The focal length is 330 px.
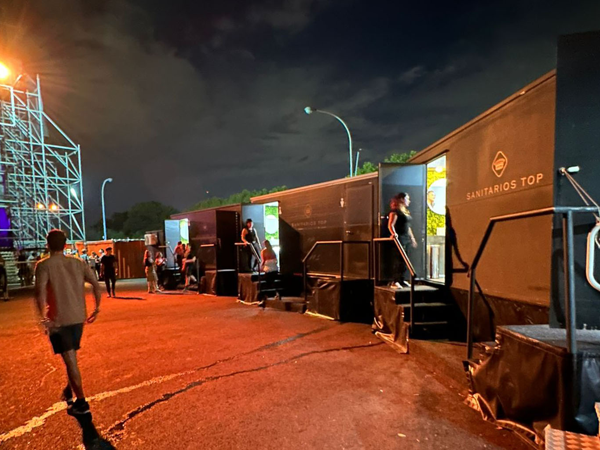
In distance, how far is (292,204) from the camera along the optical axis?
10.3 meters

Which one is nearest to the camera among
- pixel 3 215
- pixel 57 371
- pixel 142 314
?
pixel 57 371

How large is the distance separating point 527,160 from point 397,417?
10.6 ft

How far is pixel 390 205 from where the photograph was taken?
6411 mm

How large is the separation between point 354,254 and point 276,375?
4543mm

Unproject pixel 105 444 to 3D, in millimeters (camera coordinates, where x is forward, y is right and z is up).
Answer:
(2847, -1690, -1914)

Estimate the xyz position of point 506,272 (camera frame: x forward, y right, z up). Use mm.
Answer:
(4148, 2631, -603)

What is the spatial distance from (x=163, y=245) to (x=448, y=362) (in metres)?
13.0

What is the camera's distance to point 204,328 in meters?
6.65

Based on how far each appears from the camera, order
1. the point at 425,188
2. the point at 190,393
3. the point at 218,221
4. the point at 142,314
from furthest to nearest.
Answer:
the point at 218,221 > the point at 142,314 > the point at 425,188 > the point at 190,393

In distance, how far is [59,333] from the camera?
3.21 metres

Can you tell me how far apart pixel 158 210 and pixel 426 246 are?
224 feet

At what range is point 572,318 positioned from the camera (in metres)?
2.45

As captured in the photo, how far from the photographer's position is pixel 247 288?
944 cm

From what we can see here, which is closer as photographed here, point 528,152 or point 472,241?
point 528,152

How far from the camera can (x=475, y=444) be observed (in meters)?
2.73

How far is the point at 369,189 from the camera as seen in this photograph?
26.3 feet

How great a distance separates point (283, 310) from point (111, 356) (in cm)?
406

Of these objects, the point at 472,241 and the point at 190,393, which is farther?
the point at 472,241

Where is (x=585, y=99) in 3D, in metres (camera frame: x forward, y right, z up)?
(3.30, 2.89, 1.27)

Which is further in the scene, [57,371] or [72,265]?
[57,371]

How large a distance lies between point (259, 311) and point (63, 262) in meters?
5.38

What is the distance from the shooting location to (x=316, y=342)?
5.61 meters
